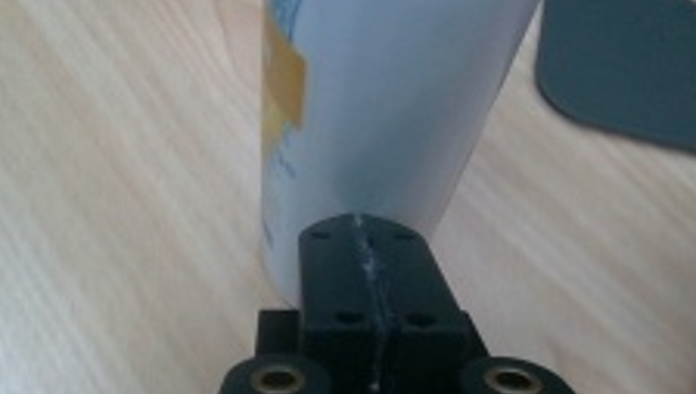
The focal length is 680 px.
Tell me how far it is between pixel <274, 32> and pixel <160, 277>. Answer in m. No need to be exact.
They're about 0.07 m apart.
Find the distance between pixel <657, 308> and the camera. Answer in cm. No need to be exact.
I'd estimate 15 cm.
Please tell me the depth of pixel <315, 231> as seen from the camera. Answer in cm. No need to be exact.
10 cm or so.
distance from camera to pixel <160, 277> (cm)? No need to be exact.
The camera is 14 cm from pixel <160, 277>.
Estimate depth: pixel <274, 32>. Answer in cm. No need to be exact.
I'd estimate 8 cm.
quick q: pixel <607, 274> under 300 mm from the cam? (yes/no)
Yes.
